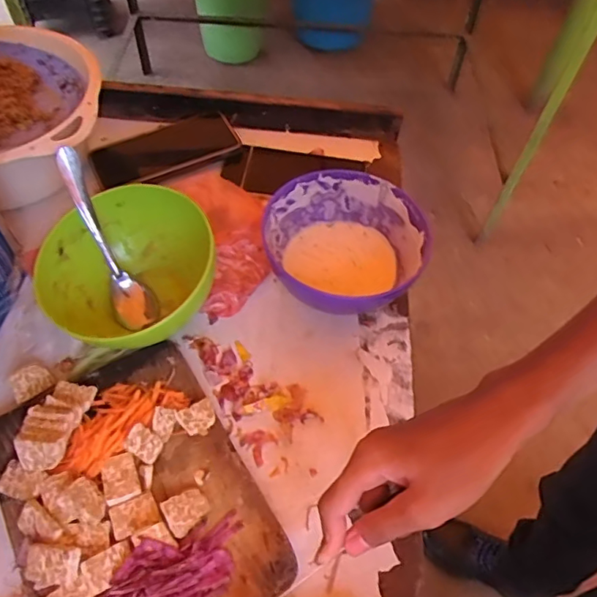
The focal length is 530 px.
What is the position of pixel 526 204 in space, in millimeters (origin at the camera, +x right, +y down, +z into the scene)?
(727, -300, 1680)

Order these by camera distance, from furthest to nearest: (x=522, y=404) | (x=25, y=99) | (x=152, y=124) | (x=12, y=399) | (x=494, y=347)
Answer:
(x=494, y=347) → (x=152, y=124) → (x=25, y=99) → (x=12, y=399) → (x=522, y=404)

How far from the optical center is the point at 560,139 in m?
1.806

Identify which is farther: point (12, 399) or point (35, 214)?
point (35, 214)

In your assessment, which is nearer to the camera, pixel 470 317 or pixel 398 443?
pixel 398 443

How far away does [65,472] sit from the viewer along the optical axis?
39.2cm

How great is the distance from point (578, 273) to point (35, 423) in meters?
1.433

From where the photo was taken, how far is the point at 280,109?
639 mm

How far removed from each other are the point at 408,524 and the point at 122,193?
0.361 meters

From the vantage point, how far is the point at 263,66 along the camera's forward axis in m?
1.968

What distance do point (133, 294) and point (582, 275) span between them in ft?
4.366

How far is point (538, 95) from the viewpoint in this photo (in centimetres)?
162.9

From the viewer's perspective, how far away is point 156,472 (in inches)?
16.18

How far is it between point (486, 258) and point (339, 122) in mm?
989

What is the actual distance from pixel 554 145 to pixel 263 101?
1505mm

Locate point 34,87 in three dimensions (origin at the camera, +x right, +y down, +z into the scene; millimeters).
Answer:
(-304, -243, 606)

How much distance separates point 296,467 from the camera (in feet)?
1.404

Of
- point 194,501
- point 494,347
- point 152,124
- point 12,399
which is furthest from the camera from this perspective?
point 494,347

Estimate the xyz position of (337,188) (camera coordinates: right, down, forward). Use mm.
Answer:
(39, -110, 527)

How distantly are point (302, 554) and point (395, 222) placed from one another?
31.1cm

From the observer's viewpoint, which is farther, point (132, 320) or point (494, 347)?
point (494, 347)

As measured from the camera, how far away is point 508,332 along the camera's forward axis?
4.398 feet

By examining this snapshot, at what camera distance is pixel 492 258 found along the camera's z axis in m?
1.512
